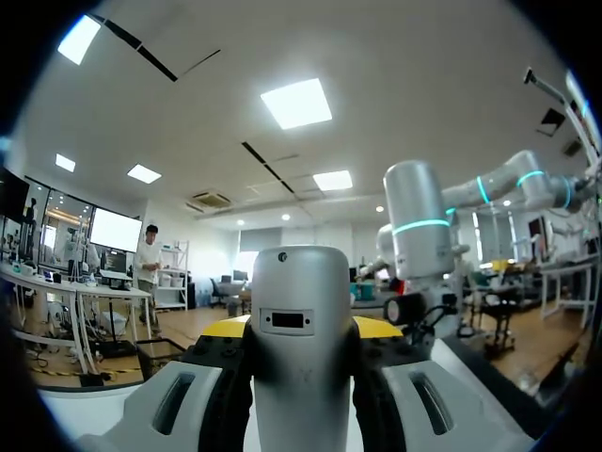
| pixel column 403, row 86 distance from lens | 1.39 m |
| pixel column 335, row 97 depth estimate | 1.67 m |
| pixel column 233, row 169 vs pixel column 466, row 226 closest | Pixel column 233, row 169 |
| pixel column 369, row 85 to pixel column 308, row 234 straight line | 4.50 m |
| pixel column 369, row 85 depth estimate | 1.47 m |
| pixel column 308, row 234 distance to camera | 5.69 m |
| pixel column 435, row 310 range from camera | 0.21 m |
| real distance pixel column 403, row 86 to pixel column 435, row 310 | 2.10 m |
